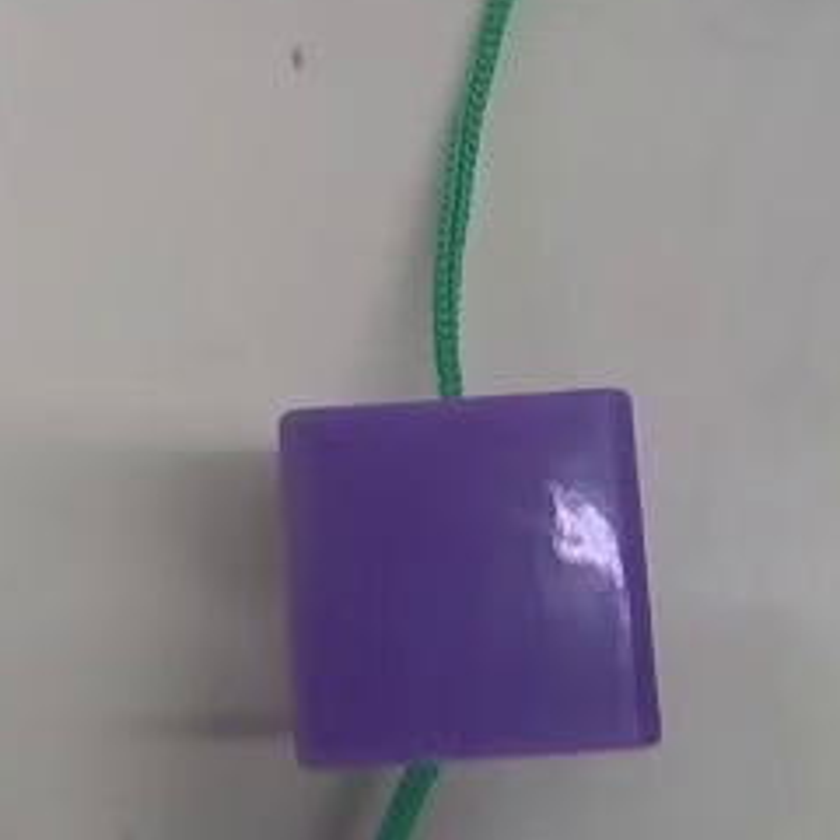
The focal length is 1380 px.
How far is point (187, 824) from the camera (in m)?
0.123
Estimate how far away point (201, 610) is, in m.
0.125
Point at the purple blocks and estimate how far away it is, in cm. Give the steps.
Location: (467, 582)
Opposite edges: (289, 592), (645, 567)
Size in the image = √((645 − 289)² + (592 − 567)²) = 357 px
Real size ≈ 2.6 cm
Depth = focal length × real size / size in the image = 1380 × 2.6 / 357 = 10.1 cm
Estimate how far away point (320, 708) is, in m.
0.101
